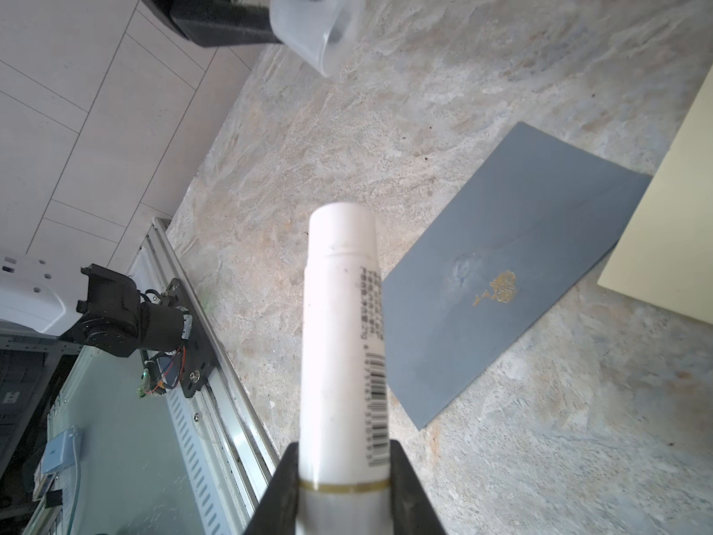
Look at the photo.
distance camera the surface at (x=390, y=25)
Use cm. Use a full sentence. The camera is separated from the surface at (x=390, y=25) by 38.8 centimeters.
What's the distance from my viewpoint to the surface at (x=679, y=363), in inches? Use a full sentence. The range from the camera to the surface at (x=679, y=363) is 7.0 inches.
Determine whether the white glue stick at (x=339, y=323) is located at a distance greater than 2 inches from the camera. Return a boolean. true
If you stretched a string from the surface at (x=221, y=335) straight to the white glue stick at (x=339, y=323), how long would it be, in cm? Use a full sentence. From the surface at (x=221, y=335) to the white glue stick at (x=339, y=323) it is 37.9 centimeters.
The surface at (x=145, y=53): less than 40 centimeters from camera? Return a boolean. false
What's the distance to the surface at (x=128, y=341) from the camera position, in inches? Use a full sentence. The estimated depth of the surface at (x=128, y=341) from the camera is 13.8 inches.
